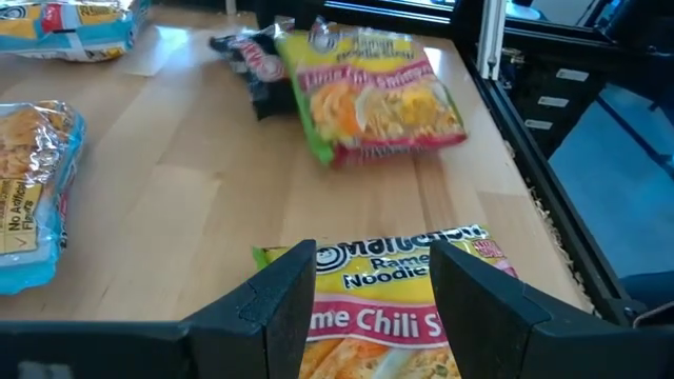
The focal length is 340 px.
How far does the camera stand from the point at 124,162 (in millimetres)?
238

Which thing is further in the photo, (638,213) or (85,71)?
(638,213)

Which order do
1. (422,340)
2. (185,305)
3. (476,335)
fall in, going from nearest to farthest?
(476,335)
(422,340)
(185,305)

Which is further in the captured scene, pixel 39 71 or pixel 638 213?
pixel 638 213

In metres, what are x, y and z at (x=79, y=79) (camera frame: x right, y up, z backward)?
(-0.231, 0.101, -0.299)

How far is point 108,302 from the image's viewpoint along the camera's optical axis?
0.560ft

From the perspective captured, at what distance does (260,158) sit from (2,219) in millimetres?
146

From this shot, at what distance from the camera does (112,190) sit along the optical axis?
0.721 feet

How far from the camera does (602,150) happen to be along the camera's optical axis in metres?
1.867

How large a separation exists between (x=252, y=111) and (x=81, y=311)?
193mm

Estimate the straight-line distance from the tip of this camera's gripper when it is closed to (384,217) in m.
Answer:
0.126

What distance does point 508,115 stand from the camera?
0.351m

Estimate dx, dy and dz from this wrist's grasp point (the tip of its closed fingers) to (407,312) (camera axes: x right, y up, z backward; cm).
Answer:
(1.9, -3.2, -3.7)

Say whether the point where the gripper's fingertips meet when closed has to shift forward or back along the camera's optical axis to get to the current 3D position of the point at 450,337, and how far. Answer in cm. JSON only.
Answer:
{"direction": "back", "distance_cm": 1.9}

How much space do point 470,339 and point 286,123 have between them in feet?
0.804

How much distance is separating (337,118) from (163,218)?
12.8cm

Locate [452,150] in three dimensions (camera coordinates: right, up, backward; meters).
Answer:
(0.098, 0.038, -0.298)

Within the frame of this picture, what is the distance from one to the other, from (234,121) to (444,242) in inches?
9.08

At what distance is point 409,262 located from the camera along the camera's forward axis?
171 mm

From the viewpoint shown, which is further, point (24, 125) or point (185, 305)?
point (24, 125)

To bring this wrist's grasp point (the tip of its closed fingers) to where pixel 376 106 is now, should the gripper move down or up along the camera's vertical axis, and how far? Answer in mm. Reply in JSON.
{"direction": "up", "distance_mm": 81}

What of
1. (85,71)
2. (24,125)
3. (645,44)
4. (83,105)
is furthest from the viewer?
(645,44)

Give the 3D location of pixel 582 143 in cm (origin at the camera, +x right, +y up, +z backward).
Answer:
(136.2, 27.9, -189.3)

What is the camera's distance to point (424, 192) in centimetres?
25.6

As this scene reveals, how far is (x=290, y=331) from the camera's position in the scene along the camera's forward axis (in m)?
0.074

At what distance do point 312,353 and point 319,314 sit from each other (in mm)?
16

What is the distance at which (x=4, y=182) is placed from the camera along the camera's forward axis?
0.166 meters
